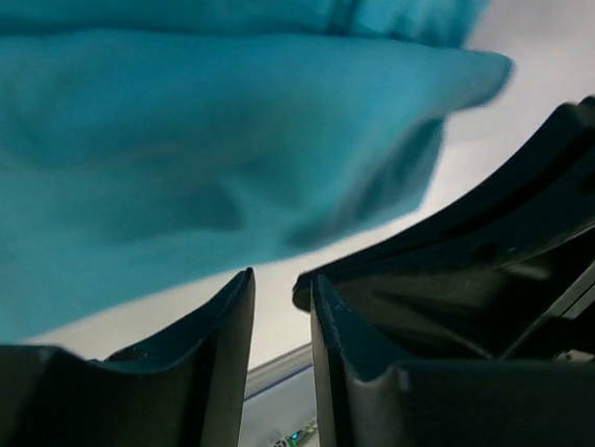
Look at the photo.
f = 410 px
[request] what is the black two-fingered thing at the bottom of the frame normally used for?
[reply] It's a gripper, used for grasping and moving objects.
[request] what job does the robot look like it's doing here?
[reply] It looks like it's handling or folding a piece of cloth on a pale surface.
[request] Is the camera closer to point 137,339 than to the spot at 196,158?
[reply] no
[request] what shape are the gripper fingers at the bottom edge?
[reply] They are narrow and taper toward their tips.
